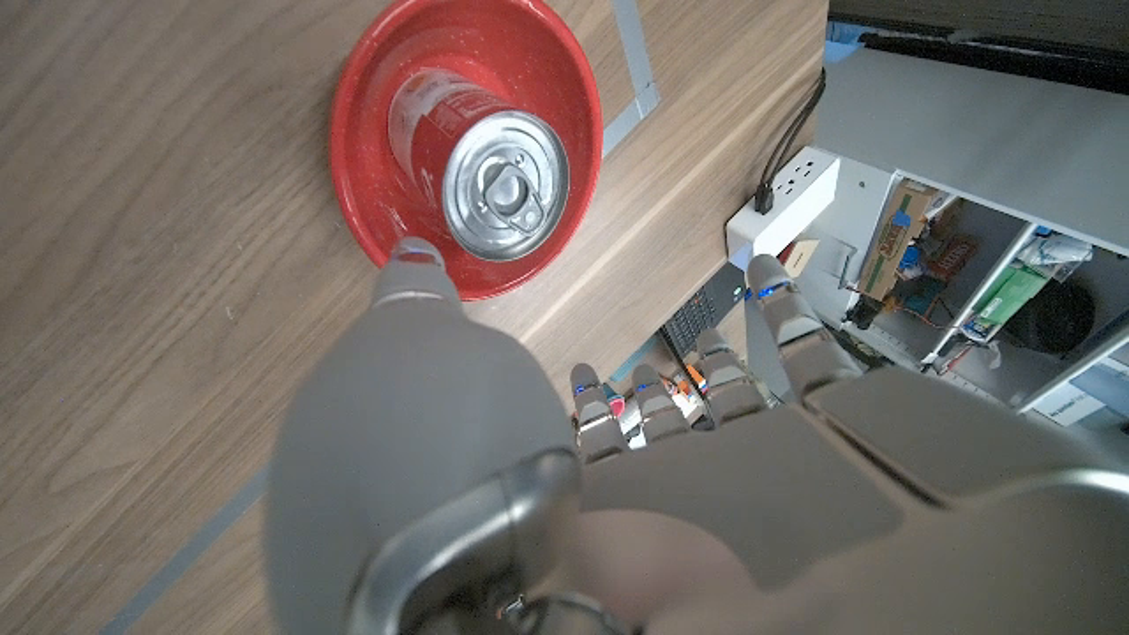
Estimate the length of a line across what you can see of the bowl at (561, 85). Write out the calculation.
Real size ≈ 15.6 cm
Edges: (330, 149), (600, 149)
Apparent size = 600 - 330 = 270 px
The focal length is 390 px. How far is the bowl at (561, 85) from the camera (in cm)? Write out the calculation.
Depth = focal length × real size / apparent size = 390 × 15.6 / 270 = 22.5 cm
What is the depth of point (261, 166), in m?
0.213
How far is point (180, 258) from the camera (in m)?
0.216
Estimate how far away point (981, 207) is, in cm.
151.1
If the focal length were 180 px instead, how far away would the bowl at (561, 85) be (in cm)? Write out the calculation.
Depth = focal length × real size / apparent size = 180 × 15.6 / 270 = 10.4 cm
